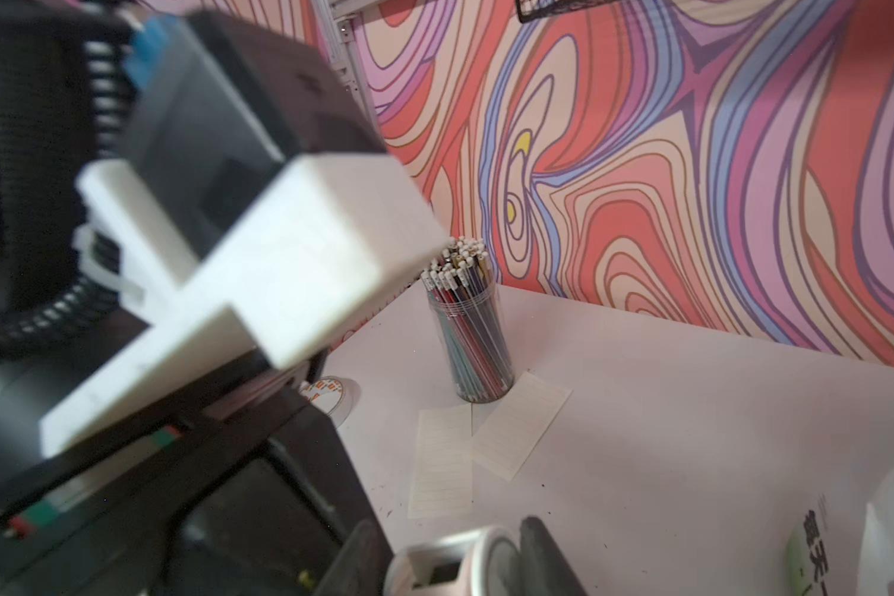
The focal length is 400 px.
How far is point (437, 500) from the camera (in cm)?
43.4
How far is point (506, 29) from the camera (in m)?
0.516
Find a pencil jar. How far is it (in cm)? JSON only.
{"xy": [460, 279], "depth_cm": 42.5}
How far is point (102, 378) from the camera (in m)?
0.079
